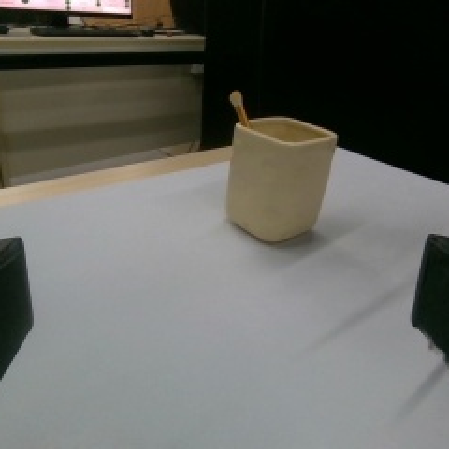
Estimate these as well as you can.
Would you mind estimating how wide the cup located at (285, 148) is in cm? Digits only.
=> 9.8
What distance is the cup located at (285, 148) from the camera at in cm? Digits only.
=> 36.9
